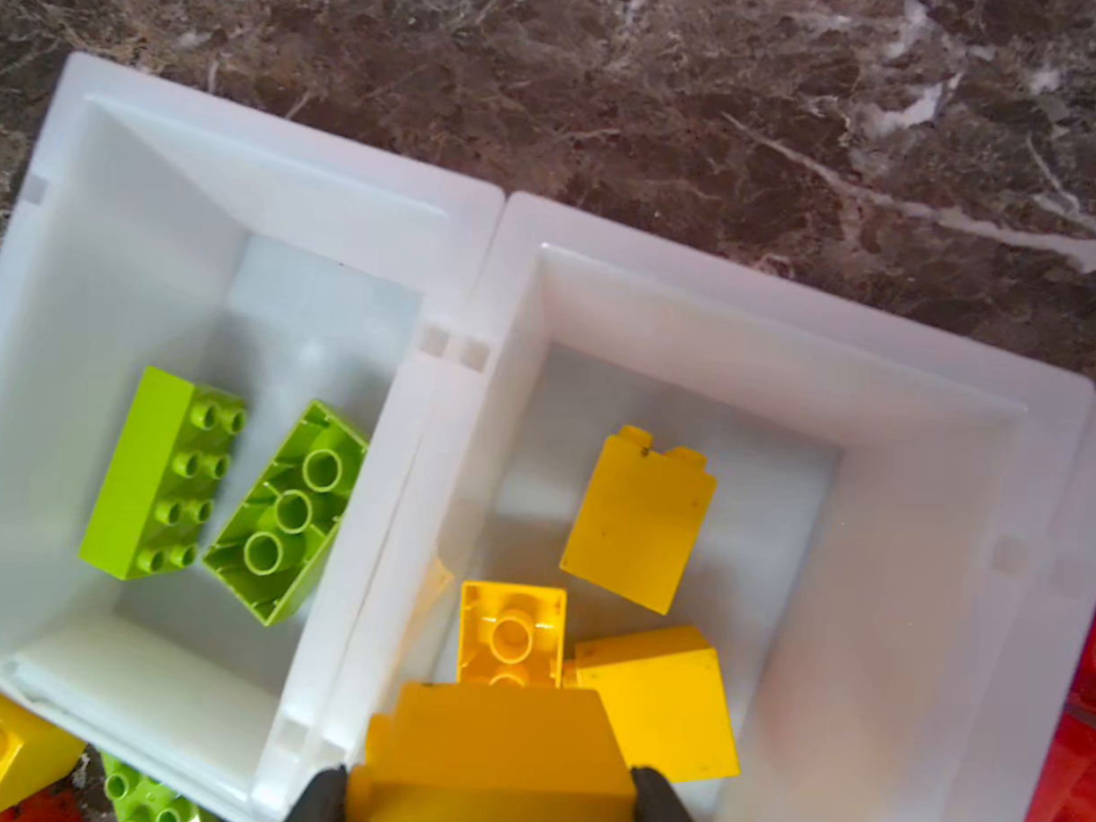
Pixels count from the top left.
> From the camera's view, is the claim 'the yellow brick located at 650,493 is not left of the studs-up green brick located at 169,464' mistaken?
no
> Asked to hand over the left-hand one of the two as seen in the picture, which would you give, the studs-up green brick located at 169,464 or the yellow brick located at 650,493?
the studs-up green brick
